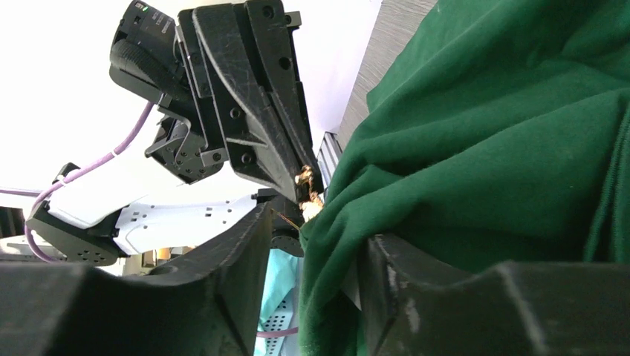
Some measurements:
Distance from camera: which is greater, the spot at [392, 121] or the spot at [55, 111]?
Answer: The spot at [55, 111]
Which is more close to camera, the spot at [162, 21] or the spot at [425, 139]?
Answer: The spot at [425, 139]
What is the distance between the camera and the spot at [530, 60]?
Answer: 165 millimeters
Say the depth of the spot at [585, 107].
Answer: 129 millimeters
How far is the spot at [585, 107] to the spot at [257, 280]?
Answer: 148 millimeters
